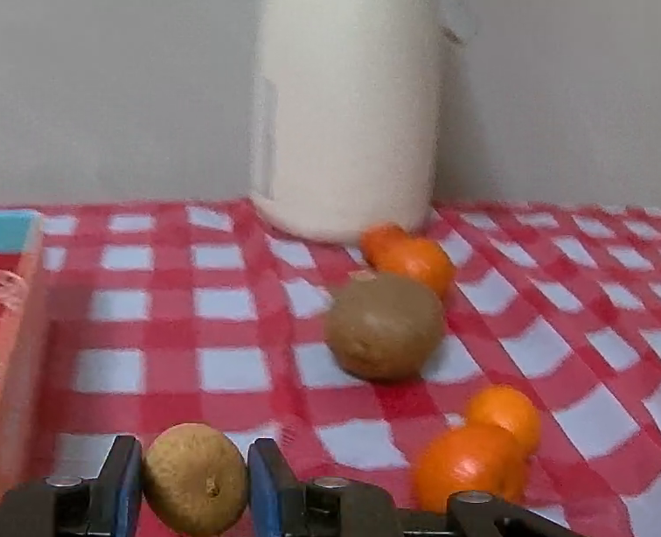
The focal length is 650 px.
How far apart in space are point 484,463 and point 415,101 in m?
0.275

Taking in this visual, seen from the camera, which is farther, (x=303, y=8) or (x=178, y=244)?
(x=178, y=244)

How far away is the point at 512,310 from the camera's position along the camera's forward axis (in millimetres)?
365

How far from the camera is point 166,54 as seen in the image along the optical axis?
0.496 m

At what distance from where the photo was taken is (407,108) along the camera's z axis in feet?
1.360

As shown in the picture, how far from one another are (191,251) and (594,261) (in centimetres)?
28.9

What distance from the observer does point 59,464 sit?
22.1cm

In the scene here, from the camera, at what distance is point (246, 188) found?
55.1 centimetres

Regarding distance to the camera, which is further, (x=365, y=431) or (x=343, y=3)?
(x=343, y=3)

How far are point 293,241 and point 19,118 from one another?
0.256 m

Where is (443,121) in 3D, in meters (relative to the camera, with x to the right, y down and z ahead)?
(0.103, -0.129, 0.568)

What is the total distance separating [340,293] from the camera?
298 mm

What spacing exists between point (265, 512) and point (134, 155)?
0.458m

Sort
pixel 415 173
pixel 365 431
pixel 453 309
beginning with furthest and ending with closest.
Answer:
pixel 415 173 → pixel 453 309 → pixel 365 431

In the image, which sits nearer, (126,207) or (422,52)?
(422,52)

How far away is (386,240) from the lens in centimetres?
39.4

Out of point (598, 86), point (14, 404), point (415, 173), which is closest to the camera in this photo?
point (14, 404)

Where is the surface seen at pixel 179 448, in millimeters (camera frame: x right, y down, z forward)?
(-31, 38, 133)

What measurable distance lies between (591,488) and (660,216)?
434mm

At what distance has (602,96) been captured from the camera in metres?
0.591

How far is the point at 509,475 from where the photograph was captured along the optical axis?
20.2 cm

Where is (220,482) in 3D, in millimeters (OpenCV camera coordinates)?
(-22, 45, 131)

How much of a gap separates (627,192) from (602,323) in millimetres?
329
